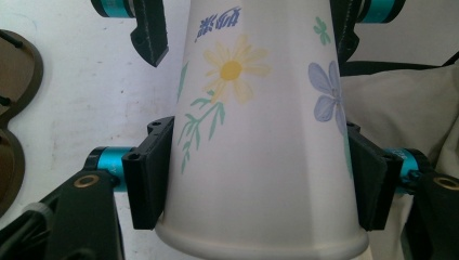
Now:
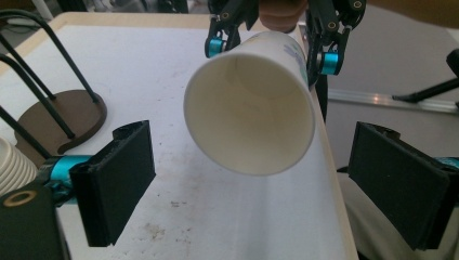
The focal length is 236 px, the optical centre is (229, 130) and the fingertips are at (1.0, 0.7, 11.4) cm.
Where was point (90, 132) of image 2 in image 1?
[29, 92]
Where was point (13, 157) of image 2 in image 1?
out of view
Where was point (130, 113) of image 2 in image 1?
[72, 54]
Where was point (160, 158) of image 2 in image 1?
[126, 111]
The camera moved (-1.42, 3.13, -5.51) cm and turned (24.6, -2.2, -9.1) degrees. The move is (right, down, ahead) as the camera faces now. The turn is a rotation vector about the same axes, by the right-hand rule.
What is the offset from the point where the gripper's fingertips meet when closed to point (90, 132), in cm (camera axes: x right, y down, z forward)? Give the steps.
Same point in image 1: (29, 92)
Lens distortion: small
With the camera's turn undone = (29, 92) rotated by (-24.6, 2.2, 9.1) degrees = (45, 164)
Disparity in x = 45 − 90 = -45 px
Pixels from centre = 45 − 229 = -184 px
Depth = (focal length × move right − pixels from centre × move ahead) / disparity = (236 × (-1.42) − (-184) × (-5.51)) / (-45) = (-335.12 − 1013.84) / (-45) = -1348.96 / (-45) = 30.0 cm
Right of the camera ≈ -17.9 cm
Down from the camera ≈ 0.3 cm
Offset = (right, down, depth) − fingertips = (-17.9, 0.3, 30.0) − (1.0, 0.7, 11.4) = (-18.9, -0.4, 18.6) cm
Between the fingers? no
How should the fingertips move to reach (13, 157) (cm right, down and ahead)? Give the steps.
Same point in image 1: out of view, so can't triangulate
Depth ≈ 22.0 cm
Right of the camera ≈ -20.4 cm
Down from the camera ≈ 2.6 cm
Offset = (right, down, depth) − fingertips = (-20.4, 2.6, 22.0) − (1.0, 0.7, 11.4) = (-21.4, 1.9, 10.6) cm
Between the fingers? no
